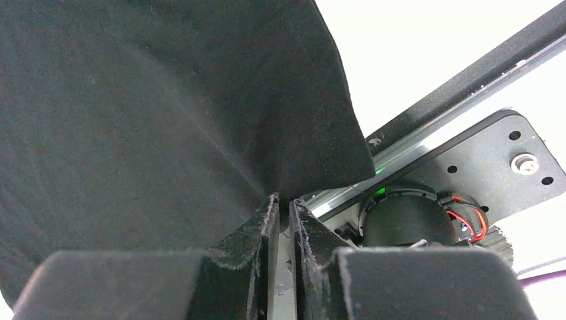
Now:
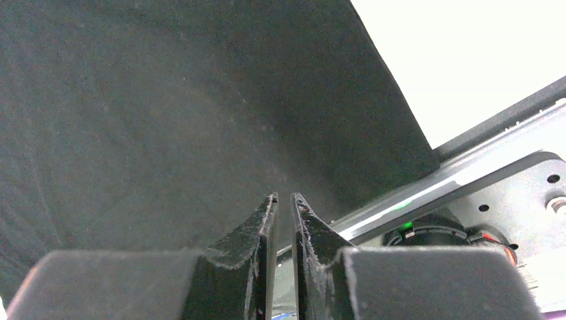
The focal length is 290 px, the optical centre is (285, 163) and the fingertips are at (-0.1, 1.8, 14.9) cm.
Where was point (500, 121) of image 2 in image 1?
[466, 84]
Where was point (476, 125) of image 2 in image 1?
[438, 87]
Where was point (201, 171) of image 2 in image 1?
[177, 165]
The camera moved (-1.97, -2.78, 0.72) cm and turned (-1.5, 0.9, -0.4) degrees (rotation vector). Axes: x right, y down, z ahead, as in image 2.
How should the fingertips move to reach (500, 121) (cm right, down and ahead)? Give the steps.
Same point in image 1: (466, 84)
Lens distortion: small
With the camera's turn undone = (466, 84) rotated by (1.5, -0.9, 0.4) degrees = (462, 78)
Parallax in y = 78 - 121 = -43 px
Pixels from centre = 78 - 163 = -85 px
Depth = (focal length · move down - pixels from centre · move ahead) / parallax = (290 · (-2.78) - (-85) · 0.72) / (-43) = (-806.2 - (-61.2)) / (-43) = -745 / (-43) = 17.3 cm
Right of the camera ≈ 13.0 cm
Down from the camera ≈ -2.6 cm
Offset = (right, down, depth) - fingertips = (13.0, -2.6, 17.3) - (-0.1, 1.8, 14.9) = (13.1, -4.4, 2.4) cm
Is that point where the fingertips would close? no
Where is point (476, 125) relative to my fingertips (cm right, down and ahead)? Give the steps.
Same point in image 1: (438, 87)
Lens distortion: small
With the camera's turn undone = (438, 87) rotated by (1.5, -0.9, 0.4) degrees = (434, 81)
Parallax in y = 81 - 125 = -44 px
Pixels from centre = 81 - 163 = -82 px
Depth = (focal length · move down - pixels from centre · move ahead) / parallax = (290 · (-2.78) - (-82) · 0.72) / (-44) = (-806.2 - (-59.04)) / (-44) = -747.16 / (-44) = 17.0 cm
Right of the camera ≈ 11.4 cm
Down from the camera ≈ -2.3 cm
Offset = (right, down, depth) - fingertips = (11.4, -2.3, 17.0) - (-0.1, 1.8, 14.9) = (11.5, -4.1, 2.1) cm
Is that point where the fingertips would close? no
